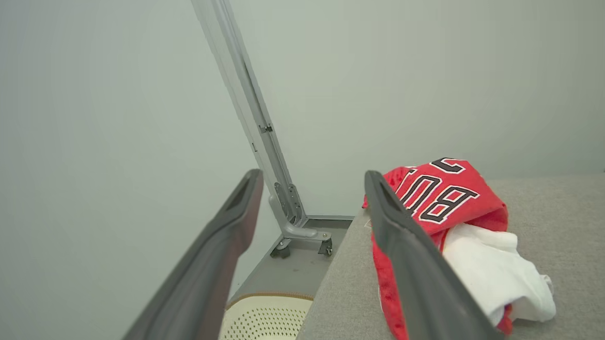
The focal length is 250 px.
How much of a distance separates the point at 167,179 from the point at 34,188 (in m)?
0.25

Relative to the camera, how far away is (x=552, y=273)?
0.25 meters

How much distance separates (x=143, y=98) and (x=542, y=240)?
80.3cm

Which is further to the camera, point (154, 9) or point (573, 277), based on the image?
point (154, 9)

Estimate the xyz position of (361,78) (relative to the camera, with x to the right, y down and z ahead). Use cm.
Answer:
(17.7, -27.5, 74.8)

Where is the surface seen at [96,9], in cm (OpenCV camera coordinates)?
(-46.5, -36.2, 53.9)

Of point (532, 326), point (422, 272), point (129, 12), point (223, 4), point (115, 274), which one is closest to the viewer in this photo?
point (422, 272)

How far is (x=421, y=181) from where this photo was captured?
29.3 cm

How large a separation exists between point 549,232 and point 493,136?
1.438 ft

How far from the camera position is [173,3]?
708 millimetres

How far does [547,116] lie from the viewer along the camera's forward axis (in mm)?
577

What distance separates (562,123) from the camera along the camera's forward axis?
56.7cm

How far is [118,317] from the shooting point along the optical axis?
537 mm

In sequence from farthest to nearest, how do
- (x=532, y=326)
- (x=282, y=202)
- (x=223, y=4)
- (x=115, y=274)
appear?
(x=282, y=202)
(x=223, y=4)
(x=115, y=274)
(x=532, y=326)

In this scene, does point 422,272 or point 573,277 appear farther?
point 573,277

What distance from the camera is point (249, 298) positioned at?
67.6 centimetres

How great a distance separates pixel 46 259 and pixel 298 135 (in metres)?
0.74

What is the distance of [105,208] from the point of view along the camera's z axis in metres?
0.54

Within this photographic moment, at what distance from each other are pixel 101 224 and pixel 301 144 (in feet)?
2.09

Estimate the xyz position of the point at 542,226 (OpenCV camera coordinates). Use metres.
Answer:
(0.305, 0.073, 0.307)

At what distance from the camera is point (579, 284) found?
23.1 centimetres

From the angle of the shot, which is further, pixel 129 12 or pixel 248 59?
pixel 248 59

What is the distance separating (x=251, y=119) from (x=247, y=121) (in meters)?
0.02
